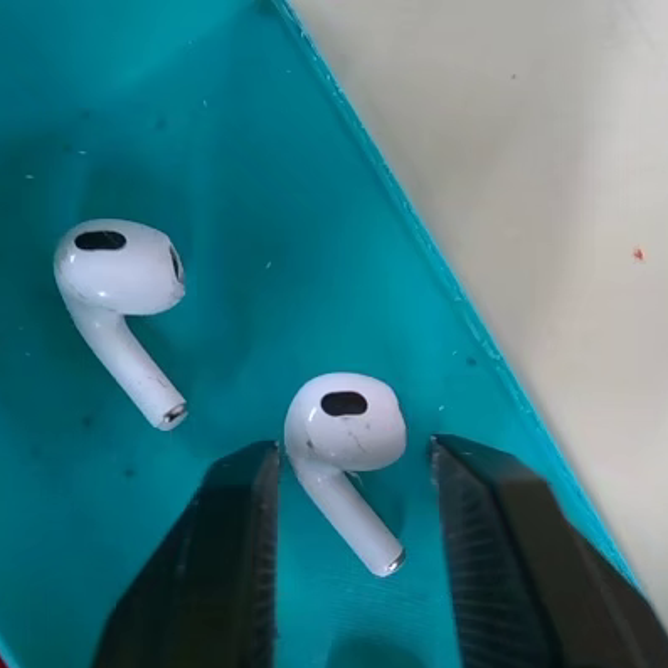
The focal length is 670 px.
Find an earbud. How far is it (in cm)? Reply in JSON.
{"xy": [344, 434], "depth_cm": 10.1}
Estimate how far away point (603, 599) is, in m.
0.063
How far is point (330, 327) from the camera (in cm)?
11.4
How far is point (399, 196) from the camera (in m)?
0.114
